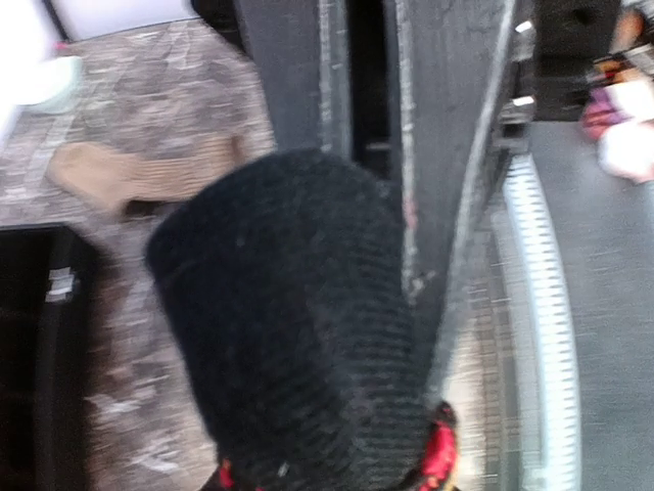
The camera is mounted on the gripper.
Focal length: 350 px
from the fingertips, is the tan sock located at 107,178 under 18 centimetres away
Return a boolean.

false

